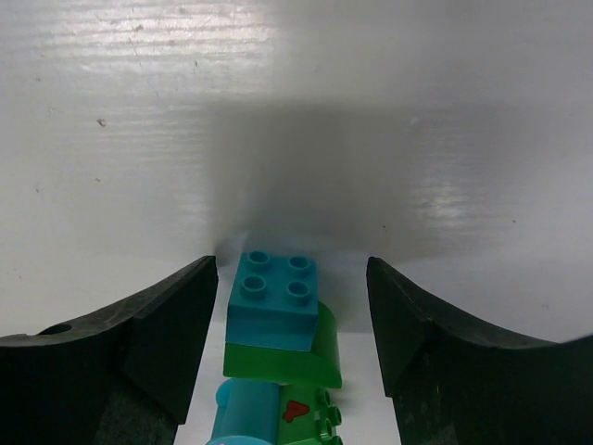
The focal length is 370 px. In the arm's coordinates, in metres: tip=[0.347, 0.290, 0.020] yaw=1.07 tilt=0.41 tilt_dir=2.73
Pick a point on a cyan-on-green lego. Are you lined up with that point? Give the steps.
Cyan-on-green lego: pixel (275, 320)
Where the gripper would land: (290, 266)
Error right in the picture ≈ -0.003 m
Error up in the picture ≈ -0.004 m
Picture right, in the arm's axes = (cos(yaw), sin(yaw)) = (cos(1.07), sin(1.07)) = (0.480, 0.877)
Picture up, in the arm's axes = (-sin(yaw), cos(yaw)) = (-0.877, 0.480)
Move = error right × picture right + error up × picture up = -0.003 × (0.480, 0.877) + (-0.004) × (-0.877, 0.480) = (0.002, -0.005) m
Goal = tip + move = (0.347, 0.290) + (0.002, -0.005) = (0.349, 0.285) m
Distance to move = √(0.002² + (-0.005)²) = 0.005 m
Lined up (within 0.02 m)? 0.005 < 0.02, so yes
